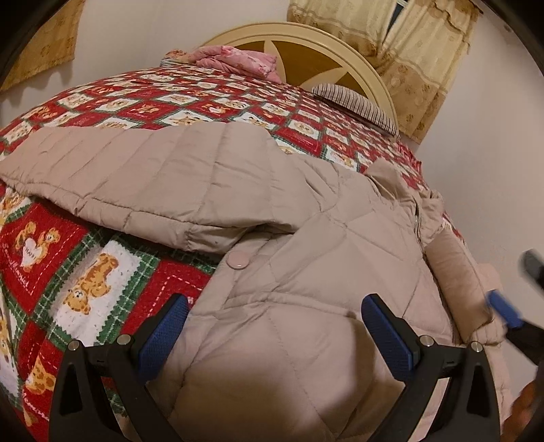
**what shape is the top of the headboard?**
it's a rounded arch.

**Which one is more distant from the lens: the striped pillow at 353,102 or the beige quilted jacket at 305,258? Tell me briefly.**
The striped pillow, it's more distant.

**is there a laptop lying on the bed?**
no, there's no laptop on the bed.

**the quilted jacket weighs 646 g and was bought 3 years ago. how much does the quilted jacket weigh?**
646 g

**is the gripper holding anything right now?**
it doesn't seem to have a firm hold on anything, its fingers are spread open over the beige jacket.

